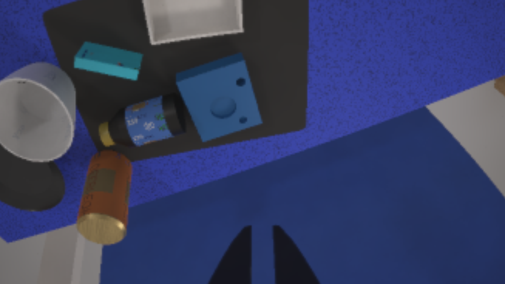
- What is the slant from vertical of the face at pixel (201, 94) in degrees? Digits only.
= 90
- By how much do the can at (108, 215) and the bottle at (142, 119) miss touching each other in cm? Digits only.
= 3
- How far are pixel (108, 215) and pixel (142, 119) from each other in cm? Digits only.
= 12
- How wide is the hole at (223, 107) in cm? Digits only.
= 3
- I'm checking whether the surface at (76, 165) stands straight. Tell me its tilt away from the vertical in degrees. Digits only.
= 90
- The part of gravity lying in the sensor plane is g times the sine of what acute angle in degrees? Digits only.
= 42
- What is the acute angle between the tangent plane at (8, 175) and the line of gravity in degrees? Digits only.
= 90
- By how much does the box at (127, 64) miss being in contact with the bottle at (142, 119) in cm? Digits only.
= 4
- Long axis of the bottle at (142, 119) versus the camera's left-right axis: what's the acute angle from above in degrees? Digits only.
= 10
